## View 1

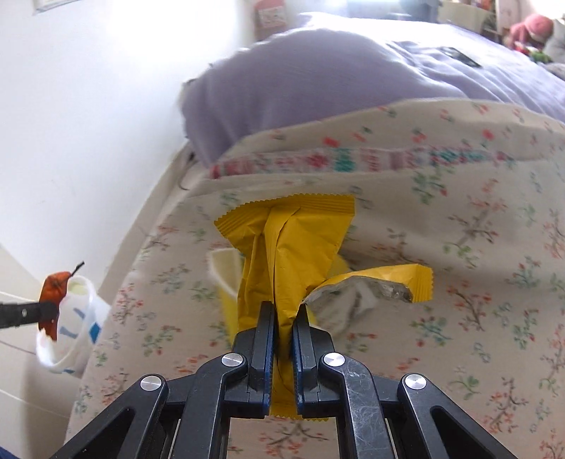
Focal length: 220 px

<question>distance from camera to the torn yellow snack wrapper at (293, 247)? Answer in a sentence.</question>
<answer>The depth of the torn yellow snack wrapper at (293, 247) is 108 millimetres.</answer>
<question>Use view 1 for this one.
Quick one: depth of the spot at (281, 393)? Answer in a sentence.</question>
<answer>Along the camera's viewing axis, the spot at (281, 393) is 92 millimetres out.</answer>
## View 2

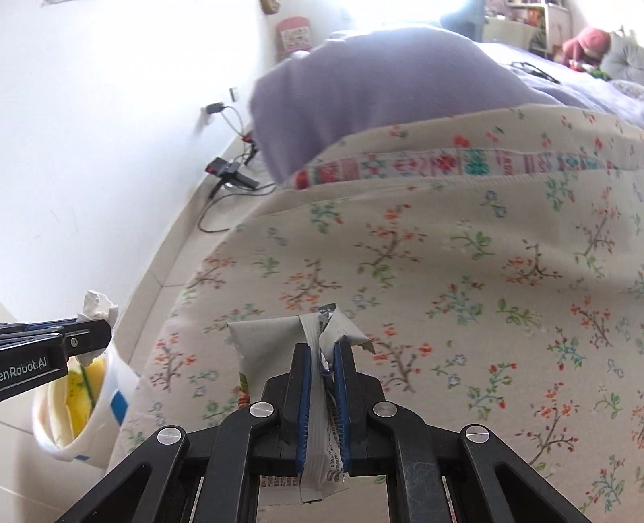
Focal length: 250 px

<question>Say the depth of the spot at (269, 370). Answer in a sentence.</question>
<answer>Seen from the camera, the spot at (269, 370) lies at a depth of 133 millimetres.</answer>
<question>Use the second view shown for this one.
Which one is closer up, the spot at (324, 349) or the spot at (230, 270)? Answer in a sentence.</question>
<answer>Of the spot at (324, 349) and the spot at (230, 270), the shallower in depth is the spot at (324, 349).</answer>
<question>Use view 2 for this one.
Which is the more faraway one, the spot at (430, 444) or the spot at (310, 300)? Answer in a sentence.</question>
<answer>Seen from the camera, of the spot at (430, 444) and the spot at (310, 300) the further one is the spot at (310, 300).</answer>
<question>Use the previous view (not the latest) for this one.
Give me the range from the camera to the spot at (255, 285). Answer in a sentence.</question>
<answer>The estimated depth of the spot at (255, 285) from the camera is 118 millimetres.</answer>
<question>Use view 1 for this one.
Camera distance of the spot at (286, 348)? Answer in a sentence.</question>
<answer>Measured from the camera, the spot at (286, 348) is 95 millimetres away.</answer>
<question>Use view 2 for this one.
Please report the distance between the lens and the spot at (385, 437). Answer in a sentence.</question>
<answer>In camera coordinates, the spot at (385, 437) has a depth of 62 millimetres.</answer>
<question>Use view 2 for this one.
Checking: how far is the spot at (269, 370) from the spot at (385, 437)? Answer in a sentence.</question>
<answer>From the spot at (269, 370) to the spot at (385, 437) it is 86 millimetres.</answer>
